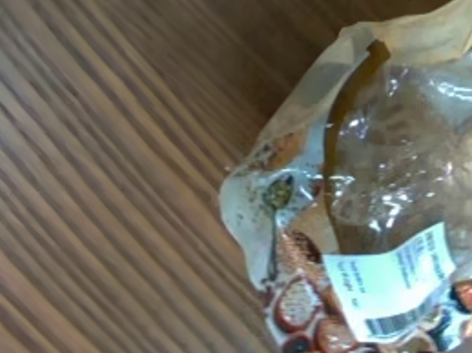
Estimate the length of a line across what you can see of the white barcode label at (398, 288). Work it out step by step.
Actual size: about 3.7 cm
Opposite edges: (339, 305), (451, 274)
Apparent size = sqrt((451 - 339)^2 + (305 - 274)^2) = 116 px
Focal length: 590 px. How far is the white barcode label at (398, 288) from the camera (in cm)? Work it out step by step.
Distance = focal length * actual size / apparent size = 590 * 3.7 / 116 = 18.8 cm
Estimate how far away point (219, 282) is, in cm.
20.8
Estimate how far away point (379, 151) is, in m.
0.164
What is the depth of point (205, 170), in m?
0.199
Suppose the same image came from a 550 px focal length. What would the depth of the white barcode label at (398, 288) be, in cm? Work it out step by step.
Distance = focal length * actual size / apparent size = 550 * 3.7 / 116 = 17.5 cm
